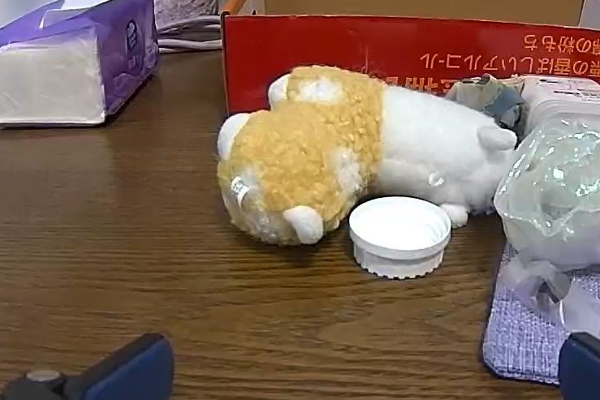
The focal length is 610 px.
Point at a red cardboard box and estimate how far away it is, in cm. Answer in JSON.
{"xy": [455, 52], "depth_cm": 36.8}
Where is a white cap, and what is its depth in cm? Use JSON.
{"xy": [399, 234], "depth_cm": 24.2}
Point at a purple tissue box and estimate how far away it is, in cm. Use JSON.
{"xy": [73, 68], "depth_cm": 35.8}
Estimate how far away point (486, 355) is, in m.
0.197
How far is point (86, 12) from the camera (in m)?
0.362
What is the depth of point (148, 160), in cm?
33.8
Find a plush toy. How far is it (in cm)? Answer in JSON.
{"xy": [341, 149], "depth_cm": 25.1}
